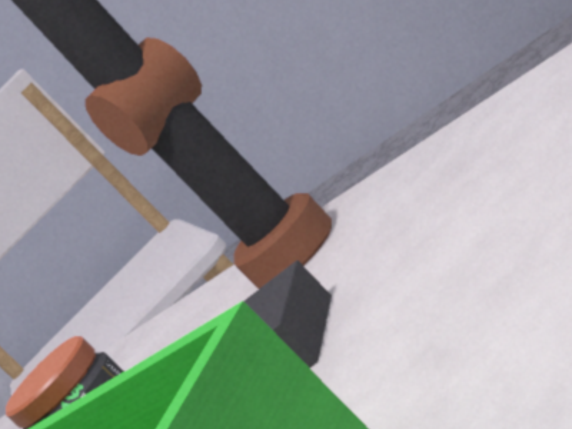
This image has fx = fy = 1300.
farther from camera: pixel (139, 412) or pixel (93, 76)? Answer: pixel (93, 76)
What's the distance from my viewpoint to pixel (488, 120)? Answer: about 95.4 cm
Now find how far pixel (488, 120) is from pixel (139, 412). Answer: about 41.6 cm
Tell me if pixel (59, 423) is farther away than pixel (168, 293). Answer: no
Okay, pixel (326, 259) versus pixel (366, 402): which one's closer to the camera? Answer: pixel (366, 402)
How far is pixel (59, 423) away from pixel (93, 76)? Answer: about 37.6 cm
